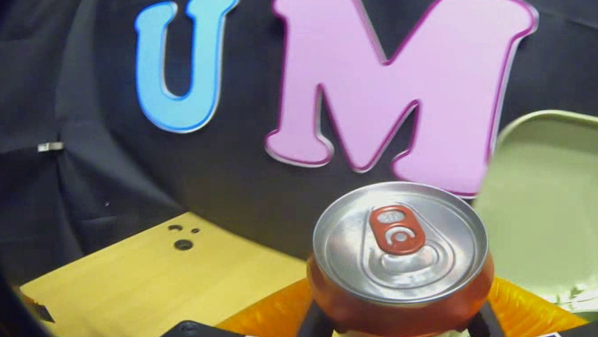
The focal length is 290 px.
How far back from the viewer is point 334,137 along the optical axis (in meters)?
0.41

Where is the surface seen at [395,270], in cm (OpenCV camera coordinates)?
(2.9, 3.8, 8.4)

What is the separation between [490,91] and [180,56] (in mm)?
524

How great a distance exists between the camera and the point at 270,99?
1.449 feet

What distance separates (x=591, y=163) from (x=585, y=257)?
0.310 ft

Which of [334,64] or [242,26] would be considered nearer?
[334,64]

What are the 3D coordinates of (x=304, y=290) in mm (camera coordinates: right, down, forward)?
(-1, 64, 125)

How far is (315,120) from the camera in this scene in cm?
41.6

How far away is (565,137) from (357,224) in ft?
0.43

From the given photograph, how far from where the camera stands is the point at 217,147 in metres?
0.56

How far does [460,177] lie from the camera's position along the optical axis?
342mm

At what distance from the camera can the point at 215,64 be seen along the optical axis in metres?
0.46

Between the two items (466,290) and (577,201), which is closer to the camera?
(466,290)

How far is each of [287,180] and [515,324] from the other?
1.493ft

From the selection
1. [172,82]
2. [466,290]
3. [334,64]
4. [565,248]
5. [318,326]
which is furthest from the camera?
[172,82]

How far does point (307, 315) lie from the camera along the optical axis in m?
0.10

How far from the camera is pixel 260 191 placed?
572 mm

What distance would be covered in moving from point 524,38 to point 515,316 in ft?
1.11

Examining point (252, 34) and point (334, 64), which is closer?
point (334, 64)

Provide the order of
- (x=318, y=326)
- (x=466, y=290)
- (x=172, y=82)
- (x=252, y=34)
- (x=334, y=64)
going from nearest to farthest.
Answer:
(x=466, y=290) → (x=318, y=326) → (x=334, y=64) → (x=252, y=34) → (x=172, y=82)

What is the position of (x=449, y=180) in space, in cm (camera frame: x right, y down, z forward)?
(20.3, 2.1, 35.2)

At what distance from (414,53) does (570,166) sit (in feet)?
0.83

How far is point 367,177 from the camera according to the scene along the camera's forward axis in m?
0.42
